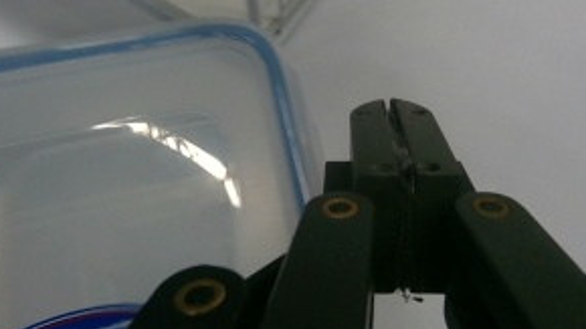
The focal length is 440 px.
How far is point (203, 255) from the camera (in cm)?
17.6
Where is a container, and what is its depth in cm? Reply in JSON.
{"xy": [118, 156], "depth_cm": 18.4}
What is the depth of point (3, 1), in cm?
20.0
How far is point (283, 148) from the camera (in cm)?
19.4
